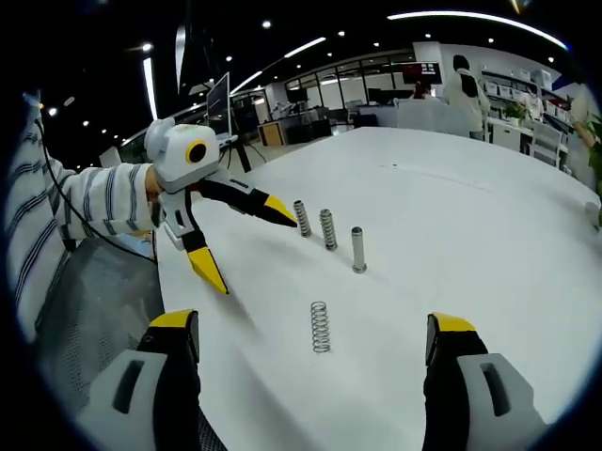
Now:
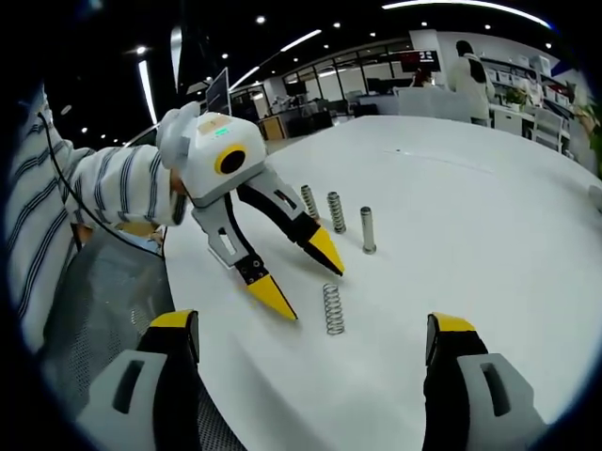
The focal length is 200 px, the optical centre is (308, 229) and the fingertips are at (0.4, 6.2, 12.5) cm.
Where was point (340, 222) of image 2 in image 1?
[332, 239]
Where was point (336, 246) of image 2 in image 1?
[326, 264]
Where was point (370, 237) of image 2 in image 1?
[360, 256]
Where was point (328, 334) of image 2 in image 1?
[315, 351]
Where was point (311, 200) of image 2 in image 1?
[304, 216]
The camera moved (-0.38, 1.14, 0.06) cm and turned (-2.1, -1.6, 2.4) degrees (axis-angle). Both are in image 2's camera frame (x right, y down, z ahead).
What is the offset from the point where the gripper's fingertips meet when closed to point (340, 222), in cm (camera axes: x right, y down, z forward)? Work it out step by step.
Match in image 1: (332, 239)
Lens distortion: small
Corrected for the turn = (332, 239) rotated by (2.1, 1.6, -2.4) degrees = (338, 231)
Shift in y = 231 − 222 = 9 px, too small to triangulate
Depth by eye ≈ 26.2 cm
Right of the camera = (x − centre x) × depth ÷ focal length = (340 − 308) × 26.2 ÷ 200 = 4.2 cm
Down from the camera = (y − centre y) × depth ÷ focal length = (222 − 229) × 26.2 ÷ 200 = -0.9 cm
Offset = (right, down, depth) − fingertips = (4.2, -0.9, 26.2) − (0.4, 6.2, 12.5) = (3.8, -7.1, 13.7) cm
If I closed now, would that point be between the fingertips? no
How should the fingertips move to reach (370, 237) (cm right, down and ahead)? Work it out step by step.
Match in image 1: (360, 256)
Lens distortion: small
Corrected for the turn = (360, 256) rotated by (2.1, 1.6, -2.4) degrees = (367, 246)
Shift in y = 246 − 237 = 9 px, too small to triangulate
Depth by eye ≈ 21.7 cm
Right of the camera ≈ 6.9 cm
Down from the camera ≈ 0.8 cm
Offset = (right, down, depth) − fingertips = (6.9, 0.8, 21.7) − (0.4, 6.2, 12.5) = (6.5, -5.4, 9.2) cm
If I closed now, would that point be between the fingertips? no
